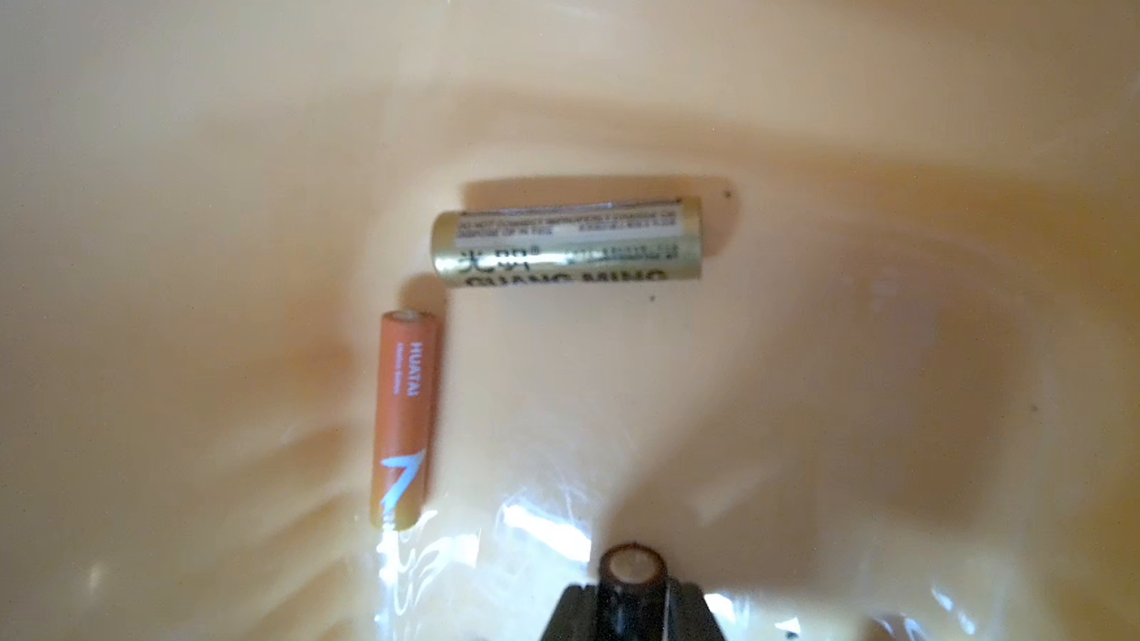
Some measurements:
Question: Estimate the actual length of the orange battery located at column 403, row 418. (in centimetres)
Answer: 4.5 centimetres.

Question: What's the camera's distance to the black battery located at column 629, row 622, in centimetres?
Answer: 8.3 centimetres.

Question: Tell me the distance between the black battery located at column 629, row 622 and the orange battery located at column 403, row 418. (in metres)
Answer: 0.056 metres.

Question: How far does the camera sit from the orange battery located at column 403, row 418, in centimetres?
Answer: 9.5 centimetres.

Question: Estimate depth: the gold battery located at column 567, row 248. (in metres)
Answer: 0.079 metres.

